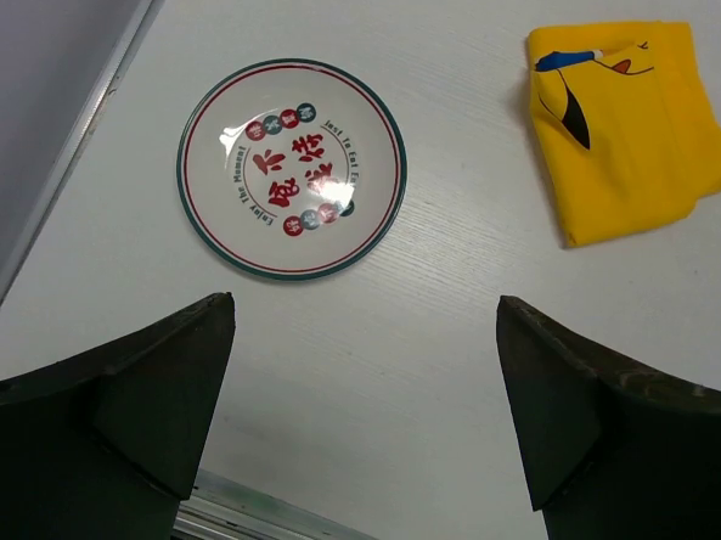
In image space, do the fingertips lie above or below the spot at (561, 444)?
above
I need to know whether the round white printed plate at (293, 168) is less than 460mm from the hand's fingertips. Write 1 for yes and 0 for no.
1
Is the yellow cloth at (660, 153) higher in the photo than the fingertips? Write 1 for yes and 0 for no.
1
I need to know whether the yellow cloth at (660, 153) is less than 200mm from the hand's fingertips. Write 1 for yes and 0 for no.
0
